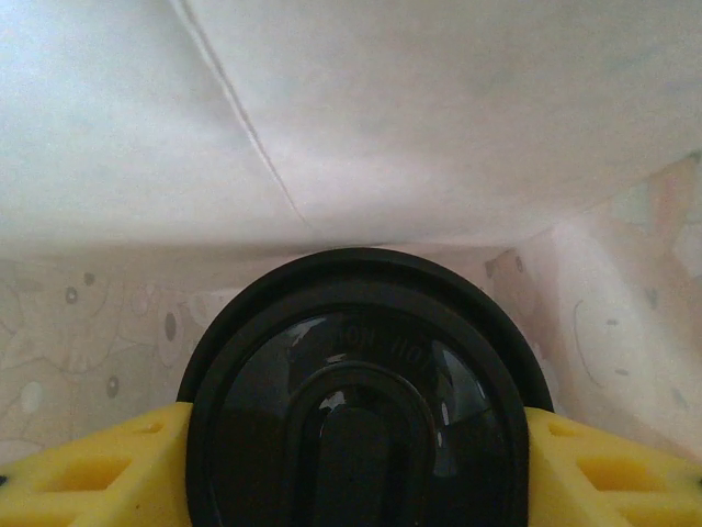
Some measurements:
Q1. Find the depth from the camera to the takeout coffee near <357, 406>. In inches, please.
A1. 3.2 in

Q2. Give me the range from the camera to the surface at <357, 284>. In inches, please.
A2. 3.3 in

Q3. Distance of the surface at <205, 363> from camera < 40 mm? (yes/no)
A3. no

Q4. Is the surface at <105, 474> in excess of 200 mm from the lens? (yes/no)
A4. no

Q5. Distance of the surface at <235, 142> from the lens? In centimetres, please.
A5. 7.1 cm

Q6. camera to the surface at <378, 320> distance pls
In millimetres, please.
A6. 84 mm

